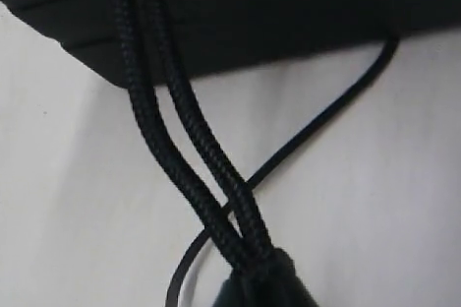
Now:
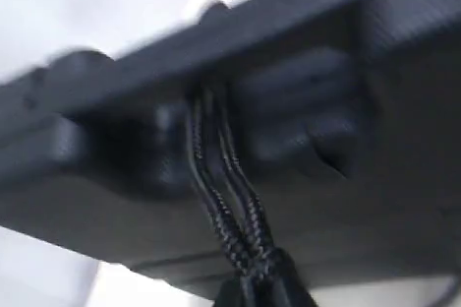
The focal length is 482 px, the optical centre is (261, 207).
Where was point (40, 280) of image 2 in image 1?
out of view
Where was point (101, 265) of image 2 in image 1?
out of view
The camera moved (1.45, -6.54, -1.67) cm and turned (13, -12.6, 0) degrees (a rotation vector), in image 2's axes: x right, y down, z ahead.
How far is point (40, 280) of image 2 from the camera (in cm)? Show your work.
Match in image 1: out of view, so can't triangulate
Depth by eye ≈ 40.4 cm
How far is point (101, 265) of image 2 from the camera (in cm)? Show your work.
Match in image 1: out of view, so can't triangulate
Depth by eye ≈ 45.0 cm
